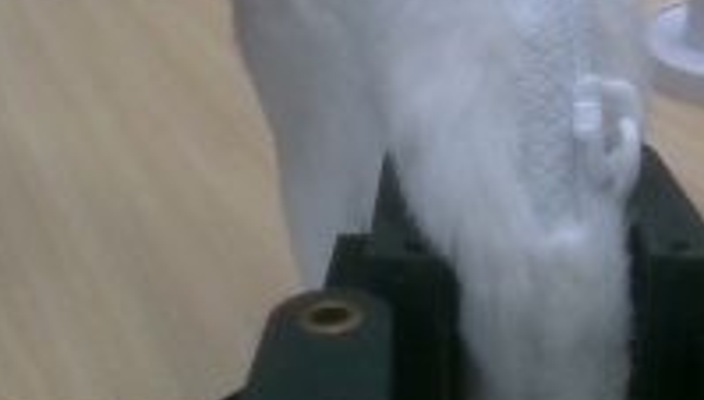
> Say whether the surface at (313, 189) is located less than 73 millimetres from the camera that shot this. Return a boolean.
false
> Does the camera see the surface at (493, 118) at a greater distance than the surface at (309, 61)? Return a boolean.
false
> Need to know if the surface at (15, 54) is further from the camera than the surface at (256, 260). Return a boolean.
true
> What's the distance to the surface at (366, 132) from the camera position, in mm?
~99 millimetres
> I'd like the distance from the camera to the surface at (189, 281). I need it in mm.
~293 millimetres
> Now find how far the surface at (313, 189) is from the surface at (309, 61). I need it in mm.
~24 millimetres
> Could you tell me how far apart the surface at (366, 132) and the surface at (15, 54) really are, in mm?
~369 millimetres
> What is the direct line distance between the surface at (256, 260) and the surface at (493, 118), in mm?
~223 millimetres
